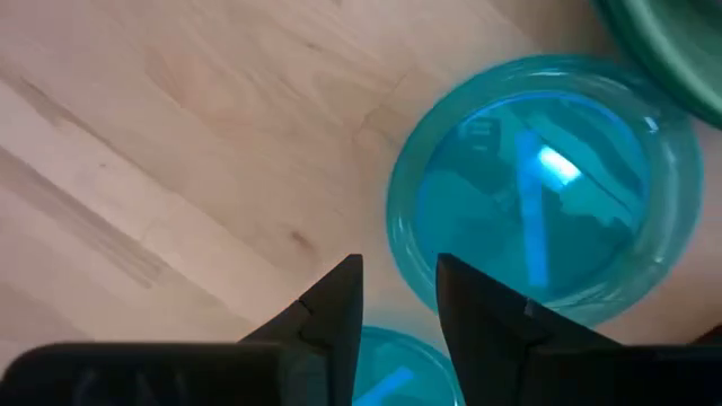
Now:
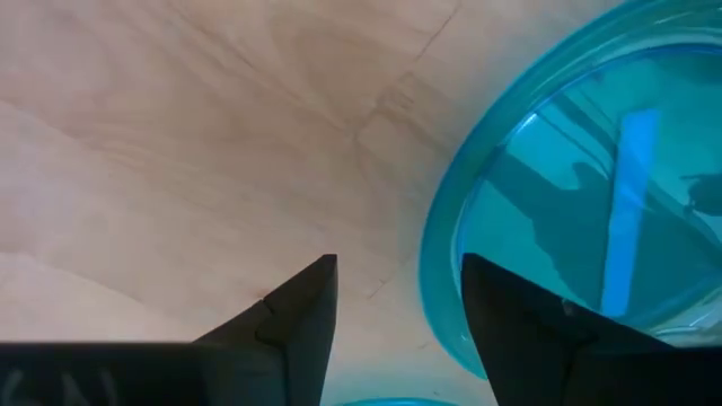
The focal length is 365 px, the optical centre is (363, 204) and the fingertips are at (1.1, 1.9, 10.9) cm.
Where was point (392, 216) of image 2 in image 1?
[370, 187]
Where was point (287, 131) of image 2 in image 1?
[318, 132]
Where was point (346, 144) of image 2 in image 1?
[348, 141]
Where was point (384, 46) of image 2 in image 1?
[369, 90]
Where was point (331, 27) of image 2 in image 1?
[343, 80]
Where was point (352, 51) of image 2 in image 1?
[353, 92]
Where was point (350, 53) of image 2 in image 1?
[351, 93]
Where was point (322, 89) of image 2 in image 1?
[337, 111]
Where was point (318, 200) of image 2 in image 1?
[331, 173]
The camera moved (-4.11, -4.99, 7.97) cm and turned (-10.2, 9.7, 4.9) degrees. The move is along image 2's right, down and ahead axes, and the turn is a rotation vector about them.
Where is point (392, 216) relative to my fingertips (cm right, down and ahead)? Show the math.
In image 1: (370, 187)
Lens distortion: small
Corrected for the turn = (370, 187) rotated by (10.2, -9.7, -4.9) degrees = (303, 122)
Shift in y = 122 − 216 = -94 px
Pixels from centre = 122 − 204 = -82 px
Depth = (focal length × move down − pixels from centre × move ahead) ÷ shift = (365 × (-4.99) − (-82) × 7.97) ÷ (-94) = (-1821.35 − (-653.54)) ÷ (-94) = -1167.81 ÷ (-94) = 12.4 cm
Right of the camera = (x − centre x) × depth ÷ focal length = (392 − 363) × 12.4 ÷ 365 = 1.0 cm
Down from the camera = (y − centre y) × depth ÷ focal length = (216 − 204) × 12.4 ÷ 365 = 0.4 cm
From the fingertips = (right, down, depth) − fingertips = (1.0, 0.4, 12.4) − (1.1, 1.9, 10.9) = (-0.1, -1.5, 1.5) cm
Would closing now pinch that exact spot? no
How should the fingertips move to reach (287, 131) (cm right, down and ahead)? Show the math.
In image 1: (318, 132)
Lens distortion: small
Corrected for the turn = (318, 132) rotated by (10.2, -9.7, -4.9) degrees = (239, 64)
Shift in y = 64 − 131 = -67 px
Pixels from centre = 64 − 204 = -140 px
Depth = (focal length × move down − pixels from centre × move ahead) ÷ shift = (365 × (-4.99) − (-140) × 7.97) ÷ (-67) = (-1821.35 − (-1115.8)) ÷ (-67) = -705.55 ÷ (-67) = 10.5 cm
Right of the camera = (x − centre x) × depth ÷ focal length = (287 − 363) × 10.5 ÷ 365 = -2.2 cm
Down from the camera = (y − centre y) × depth ÷ focal length = (131 − 204) × 10.5 ÷ 365 = -2.1 cm
From the fingertips = (right, down, depth) − fingertips = (-2.2, -2.1, 10.5) − (1.1, 1.9, 10.9) = (-3.3, -4.0, -0.4) cm
Would closing now pinch that exact spot? no
